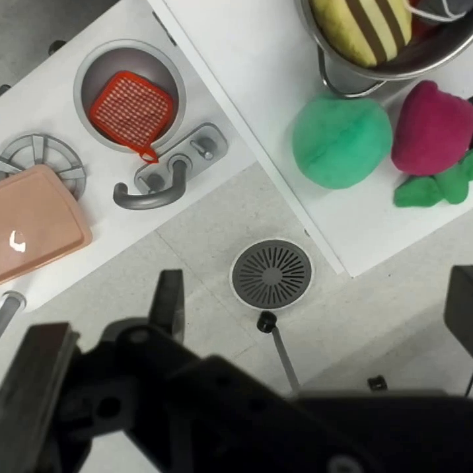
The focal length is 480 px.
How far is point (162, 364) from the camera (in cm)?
10.4
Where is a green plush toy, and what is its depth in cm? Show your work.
Position in the image: (343, 142)
Edges: (290, 135), (390, 149)
Size in pixels = √((390 - 290)² + (149 - 135)²) = 101 px
True size ≈ 6.8 cm
Depth = focal length · true size / size in pixels = 480 · 6.8 / 101 = 32.3 cm
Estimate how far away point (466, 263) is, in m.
1.387
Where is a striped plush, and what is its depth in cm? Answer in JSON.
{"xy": [363, 27], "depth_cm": 29.1}
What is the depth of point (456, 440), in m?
0.084
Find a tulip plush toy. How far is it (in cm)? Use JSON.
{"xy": [433, 130], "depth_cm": 33.0}
